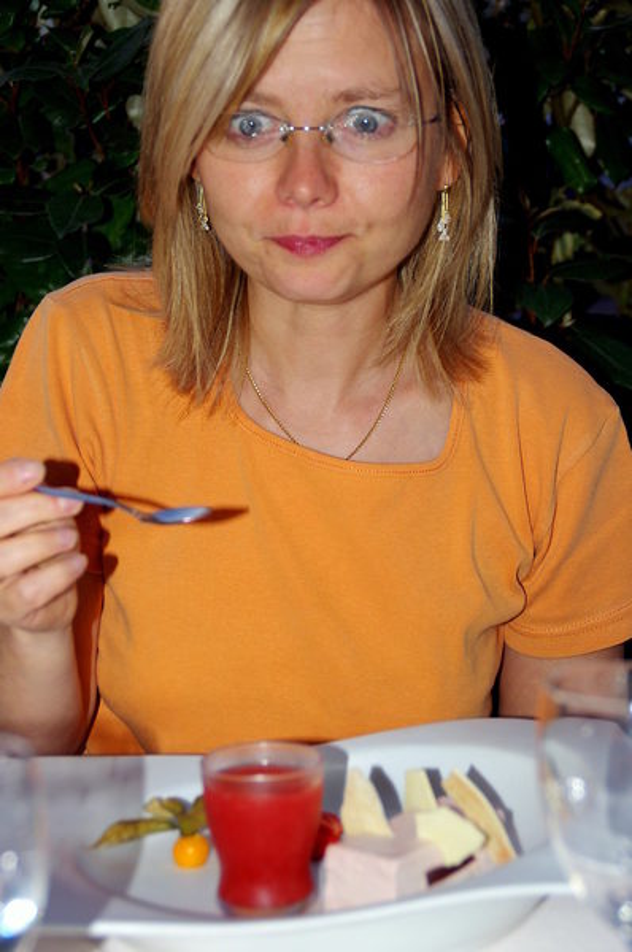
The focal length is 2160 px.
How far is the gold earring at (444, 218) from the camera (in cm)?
125.3
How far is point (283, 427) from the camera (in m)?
1.237
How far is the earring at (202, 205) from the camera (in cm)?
126.2
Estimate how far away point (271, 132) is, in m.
1.196
